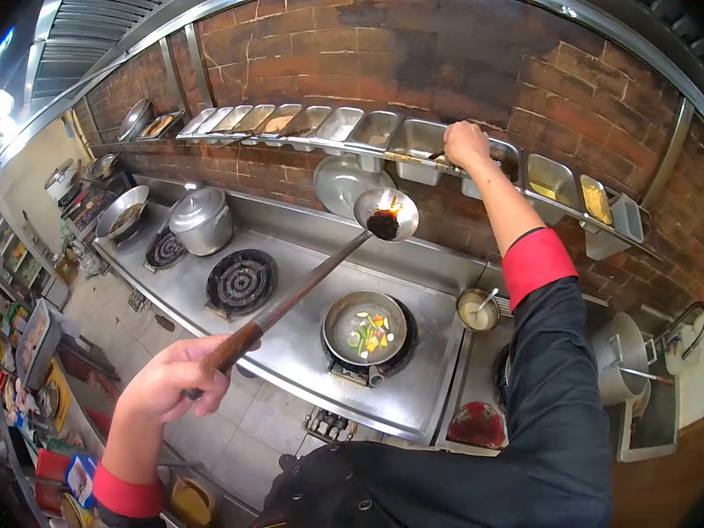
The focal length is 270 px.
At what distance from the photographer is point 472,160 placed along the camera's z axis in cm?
39.3

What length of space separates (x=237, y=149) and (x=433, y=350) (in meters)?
1.14

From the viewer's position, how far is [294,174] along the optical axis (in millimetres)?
1038

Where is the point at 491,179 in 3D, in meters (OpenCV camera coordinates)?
(0.217, -0.133, 0.370)

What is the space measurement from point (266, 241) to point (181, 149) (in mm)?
776

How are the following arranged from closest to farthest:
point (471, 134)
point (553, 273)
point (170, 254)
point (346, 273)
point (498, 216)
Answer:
point (553, 273)
point (498, 216)
point (471, 134)
point (346, 273)
point (170, 254)

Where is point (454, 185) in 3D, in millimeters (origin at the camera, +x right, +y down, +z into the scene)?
(327, -250, 797)

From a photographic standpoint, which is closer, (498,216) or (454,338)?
(498,216)

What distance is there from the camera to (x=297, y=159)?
38.25 inches

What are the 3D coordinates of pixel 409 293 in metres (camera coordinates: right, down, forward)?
(0.225, 0.116, 1.047)

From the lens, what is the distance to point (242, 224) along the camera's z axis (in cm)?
135.8

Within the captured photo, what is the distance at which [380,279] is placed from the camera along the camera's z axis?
1.09 meters

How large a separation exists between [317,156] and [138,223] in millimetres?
1386

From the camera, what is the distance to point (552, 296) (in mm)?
265

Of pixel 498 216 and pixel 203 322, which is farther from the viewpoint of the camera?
pixel 203 322

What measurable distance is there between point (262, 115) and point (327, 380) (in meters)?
0.90

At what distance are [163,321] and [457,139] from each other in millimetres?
1604

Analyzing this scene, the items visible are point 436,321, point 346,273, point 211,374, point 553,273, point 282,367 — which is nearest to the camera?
point 211,374

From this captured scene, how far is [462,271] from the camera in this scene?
3.319ft

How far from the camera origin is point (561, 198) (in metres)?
0.55

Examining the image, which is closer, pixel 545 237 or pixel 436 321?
pixel 545 237

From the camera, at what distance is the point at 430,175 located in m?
0.61

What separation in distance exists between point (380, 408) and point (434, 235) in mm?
617
